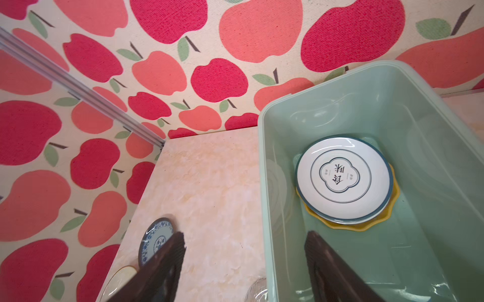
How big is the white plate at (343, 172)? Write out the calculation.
True size ≈ 17.8 cm
Edges: (329, 220), (358, 139)
Size in the image = √((358 - 329)² + (220 - 139)²) = 86 px
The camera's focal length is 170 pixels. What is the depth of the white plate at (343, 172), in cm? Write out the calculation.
Depth = focal length · true size / size in the image = 170 · 17.8 / 86 = 35.2 cm
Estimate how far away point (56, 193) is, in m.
0.556
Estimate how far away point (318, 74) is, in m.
0.435
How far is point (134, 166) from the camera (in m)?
0.778
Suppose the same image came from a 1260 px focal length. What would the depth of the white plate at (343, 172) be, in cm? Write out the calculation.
Depth = focal length · true size / size in the image = 1260 · 17.8 / 86 = 260.8 cm
